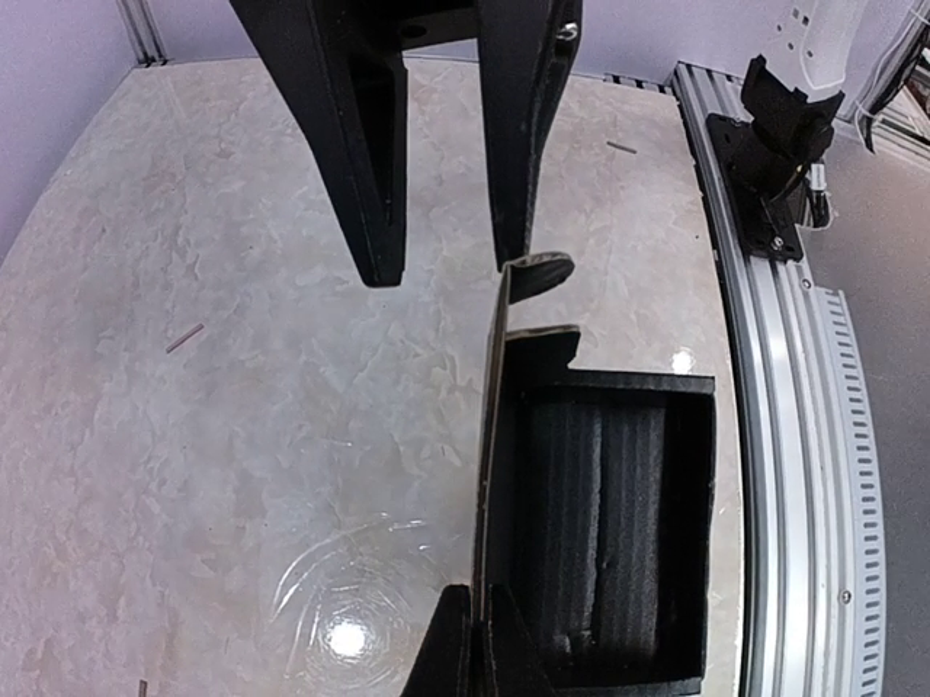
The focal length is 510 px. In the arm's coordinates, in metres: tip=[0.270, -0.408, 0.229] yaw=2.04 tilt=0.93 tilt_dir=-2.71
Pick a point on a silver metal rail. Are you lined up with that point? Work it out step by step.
Silver metal rail: at (815, 594)
Where the gripper would land if lowered vertically: (458, 597)
Error right in the image: about 0.263 m
Error up in the image: about -0.032 m
Image right, in the arm's axes = (cos(yaw), sin(yaw)) = (cos(2.04), sin(2.04)) = (-0.452, 0.892)
Image up, in the arm's axes = (-sin(yaw), cos(yaw)) = (-0.892, -0.452)
Move = error right * image right + error up * image up = 0.263 * (-0.452, 0.892) + (-0.032) * (-0.892, -0.452) = (-0.090, 0.249) m
Goal = tip + move = (0.270, -0.408) + (-0.090, 0.249) = (0.180, -0.159) m
Distance to move = sqrt((-0.090)^2 + 0.249^2) = 0.265 m
Lined up (within 0.02 m)? 0.265 >= 0.02, so no
